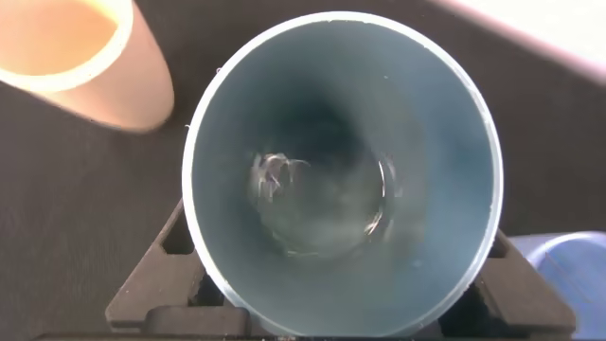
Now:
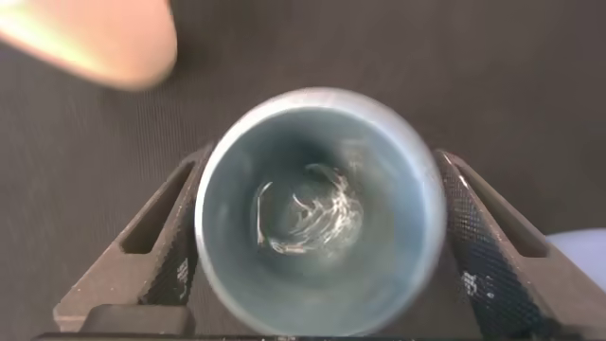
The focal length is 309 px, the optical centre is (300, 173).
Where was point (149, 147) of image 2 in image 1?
[150, 178]
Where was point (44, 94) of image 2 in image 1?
[63, 136]
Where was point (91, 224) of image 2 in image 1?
[101, 243]
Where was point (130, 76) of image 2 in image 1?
[133, 120]
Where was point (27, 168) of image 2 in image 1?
[48, 197]
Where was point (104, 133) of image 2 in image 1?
[113, 167]
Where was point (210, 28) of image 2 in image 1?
[201, 82]
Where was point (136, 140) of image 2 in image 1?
[140, 172]
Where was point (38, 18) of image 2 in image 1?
[81, 91]
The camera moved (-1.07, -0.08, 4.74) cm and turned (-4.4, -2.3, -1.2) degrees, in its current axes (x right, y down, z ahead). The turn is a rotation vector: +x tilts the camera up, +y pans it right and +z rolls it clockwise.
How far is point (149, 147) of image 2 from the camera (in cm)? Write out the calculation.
In image 1: (150, 178)
Lens distortion: small
Without the rotation = (150, 178) rotated by (4.4, 2.3, 1.2) degrees = (165, 151)
Disparity in x = 165 - 149 = 16 px
Pixels from centre = 165 - 300 = -135 px
Depth = (focal length × move right - pixels from centre × move ahead) / disparity = (309 × (-1.07) - (-135) × 4.74) / 16 = (-330.63 - (-639.9)) / 16 = 309.27 / 16 = 19.3 cm
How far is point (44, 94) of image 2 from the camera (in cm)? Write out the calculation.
In image 1: (63, 136)
Lens distortion: small
Without the rotation = (63, 136) rotated by (4.4, 2.3, 1.2) degrees = (80, 108)
Disparity in x = 80 - 44 = 36 px
Pixels from centre = 80 - 300 = -220 px
Depth = (focal length × move right - pixels from centre × move ahead) / disparity = (309 × (-1.07) - (-220) × 4.74) / 36 = (-330.63 - (-1042.8)) / 36 = 712.17 / 36 = 19.8 cm
